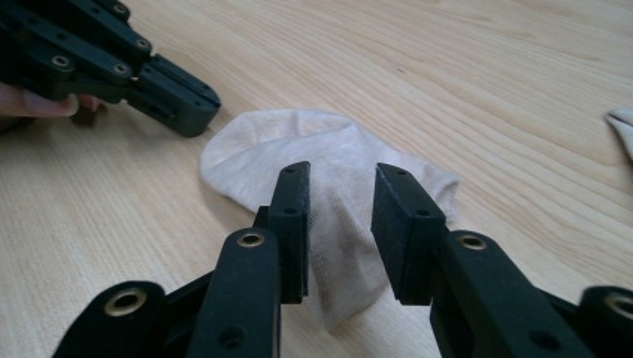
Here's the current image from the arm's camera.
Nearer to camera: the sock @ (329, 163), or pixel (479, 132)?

The nearer one is the sock @ (329, 163).

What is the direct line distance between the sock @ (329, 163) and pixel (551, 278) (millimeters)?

Approximately 102 mm.

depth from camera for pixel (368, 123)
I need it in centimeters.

19.1 cm from the camera.

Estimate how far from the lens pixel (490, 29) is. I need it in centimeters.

About 26.4 cm from the camera.

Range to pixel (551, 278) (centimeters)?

Pixel (551, 278) sits about 13.1 cm away.

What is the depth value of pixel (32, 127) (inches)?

Its depth is about 7.6 in.

